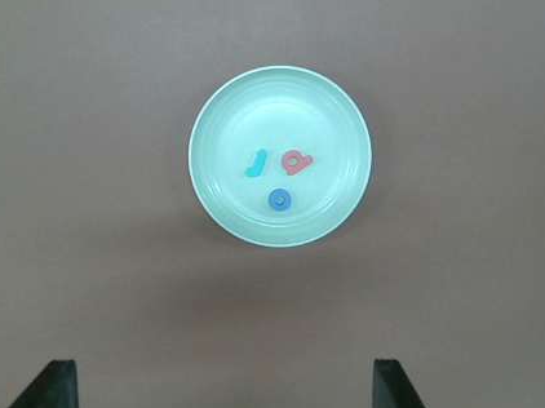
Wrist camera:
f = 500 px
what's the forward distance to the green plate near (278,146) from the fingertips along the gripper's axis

The approach depth from the fingertips to the green plate near (278,146) is about 40.2 centimeters.

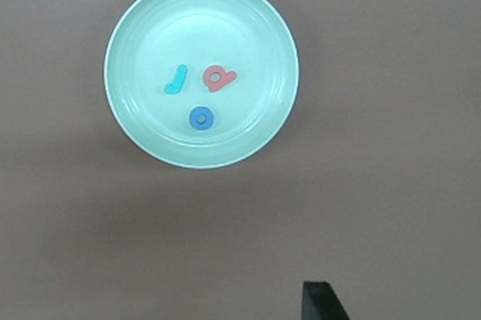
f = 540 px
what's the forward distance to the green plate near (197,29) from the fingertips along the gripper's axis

The approach depth from the fingertips to the green plate near (197,29) is about 40.5 centimeters.

